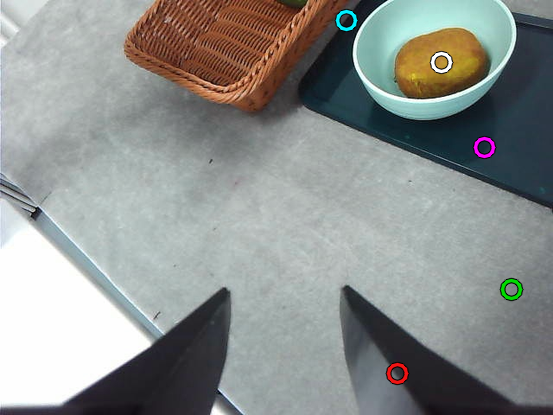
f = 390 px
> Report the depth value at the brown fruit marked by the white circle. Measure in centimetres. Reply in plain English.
I'd say 30.7 cm.
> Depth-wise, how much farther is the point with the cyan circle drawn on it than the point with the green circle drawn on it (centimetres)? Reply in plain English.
by 14.8 cm
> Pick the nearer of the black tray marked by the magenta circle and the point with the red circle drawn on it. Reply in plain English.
The point with the red circle drawn on it is nearer.
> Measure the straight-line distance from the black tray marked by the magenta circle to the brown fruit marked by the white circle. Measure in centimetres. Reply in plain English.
~7.6 cm
